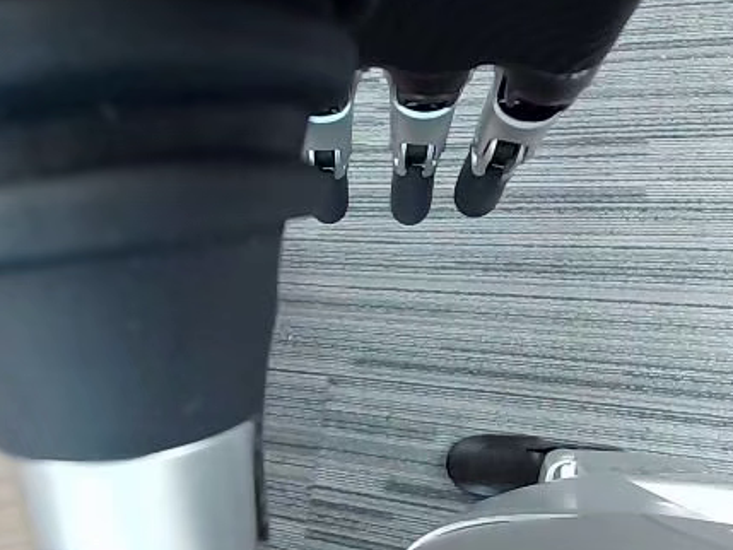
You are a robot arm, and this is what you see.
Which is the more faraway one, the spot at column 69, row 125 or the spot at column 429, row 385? the spot at column 429, row 385
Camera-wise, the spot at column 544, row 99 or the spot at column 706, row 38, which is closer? the spot at column 544, row 99
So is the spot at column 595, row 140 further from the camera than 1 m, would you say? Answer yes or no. no
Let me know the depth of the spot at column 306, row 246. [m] 0.697 m
